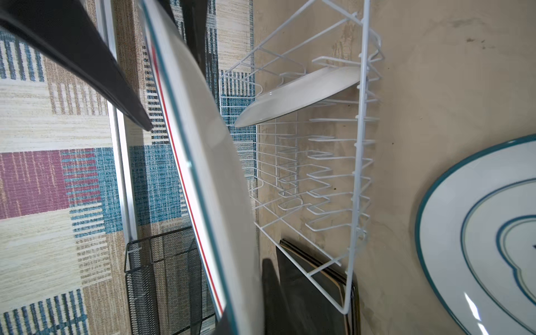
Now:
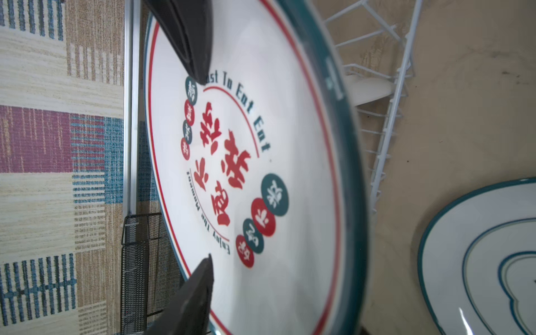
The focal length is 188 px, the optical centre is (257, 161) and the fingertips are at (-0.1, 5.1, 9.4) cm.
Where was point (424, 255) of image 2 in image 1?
[421, 233]
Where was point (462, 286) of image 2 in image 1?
[463, 260]
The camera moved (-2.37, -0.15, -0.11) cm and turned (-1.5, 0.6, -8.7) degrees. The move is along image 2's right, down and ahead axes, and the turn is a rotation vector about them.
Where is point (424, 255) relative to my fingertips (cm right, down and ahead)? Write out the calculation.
In image 1: (421, 233)
Lens distortion: small
Corrected for the turn = (421, 233) rotated by (1.5, -0.6, 8.7) degrees = (404, 250)
Shift in x = 404 - 424 = -20 px
Pixels from centre = 404 - 257 = 147 px
Depth = (focal length × move right - pixels from centre × move ahead) / shift = (188 × (-2.37) - 147 × (-0.11)) / (-20) = (-445.56 - (-16.17)) / (-20) = -429.39 / (-20) = 21.5 cm
Right of the camera ≈ 19.3 cm
Down from the camera ≈ 10.0 cm
Offset = (right, down, depth) - fingertips = (19.3, 10.0, 21.5) - (-0.1, 5.1, 9.4) = (19.4, 4.9, 12.1) cm
Between the fingers? no
